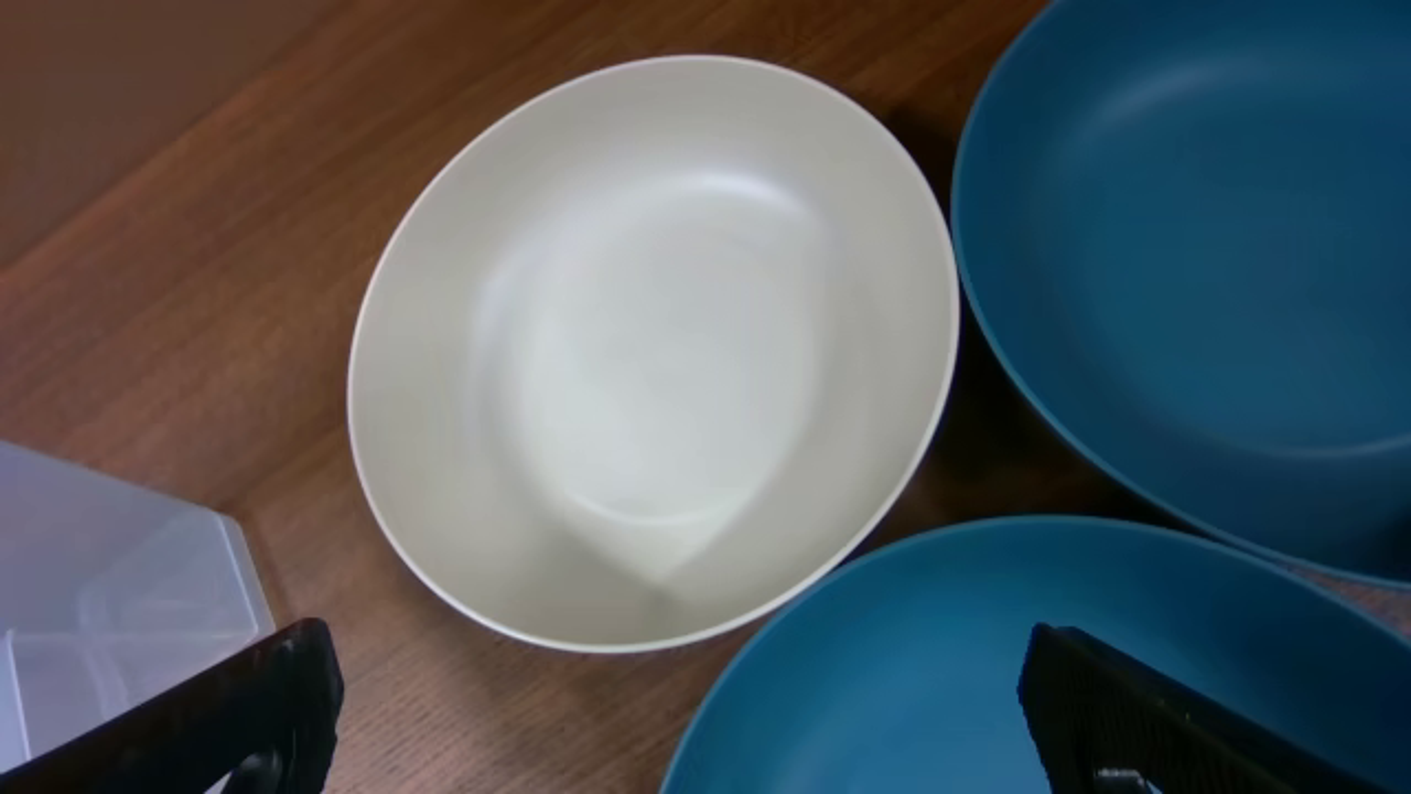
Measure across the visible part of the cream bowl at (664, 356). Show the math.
Physical size ~ 20.0 cm
Edge pixels: (424, 583), (881, 126)
Size in pixels = sqrt((881 - 424)**2 + (583 - 126)**2) = 646 px
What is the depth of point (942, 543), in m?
0.183
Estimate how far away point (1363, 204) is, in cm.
22.7
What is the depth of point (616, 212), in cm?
29.4
